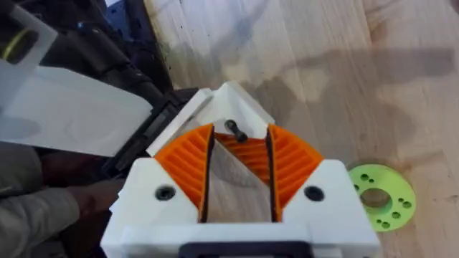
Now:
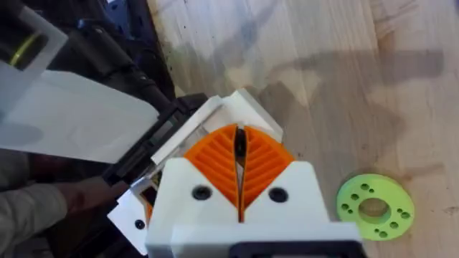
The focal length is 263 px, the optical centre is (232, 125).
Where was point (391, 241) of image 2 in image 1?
[394, 232]
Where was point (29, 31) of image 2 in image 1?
[20, 28]
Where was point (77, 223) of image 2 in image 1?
[90, 225]
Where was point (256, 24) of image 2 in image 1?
[250, 20]
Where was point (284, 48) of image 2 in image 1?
[278, 43]
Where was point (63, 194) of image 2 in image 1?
[74, 197]
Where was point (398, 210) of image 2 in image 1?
[399, 200]
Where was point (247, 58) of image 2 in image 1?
[242, 54]
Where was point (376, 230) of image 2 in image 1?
[378, 221]
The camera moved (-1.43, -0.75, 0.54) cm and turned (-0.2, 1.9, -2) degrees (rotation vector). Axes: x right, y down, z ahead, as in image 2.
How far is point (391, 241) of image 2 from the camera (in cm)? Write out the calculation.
Same point in image 1: (394, 232)
Lens distortion: small
Corrected for the turn = (394, 232) rotated by (0.2, -1.9, 2) degrees = (378, 234)
Shift in x = 378 − 391 = -13 px
Pixels from centre = 378 − 232 = 146 px
Depth = (focal length × move right − pixels from centre × move ahead) / shift = (263 × (-1.43) − 146 × 0.54) / (-13) = (-376.09 − 78.84) / (-13) = -454.93 / (-13) = 35.0 cm
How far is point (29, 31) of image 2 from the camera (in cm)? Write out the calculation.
Same point in image 1: (20, 28)
Lens distortion: small
Corrected for the turn = (20, 28) rotated by (0.2, -1.9, 2) degrees = (9, 17)
Shift in x = 9 − 29 = -20 px
Pixels from centre = 9 − 232 = -223 px
Depth = (focal length × move right − pixels from centre × move ahead) / shift = (263 × (-1.43) − (-223) × 0.54) / (-20) = (-376.09 − (-120.42)) / (-20) = -255.67 / (-20) = 12.8 cm
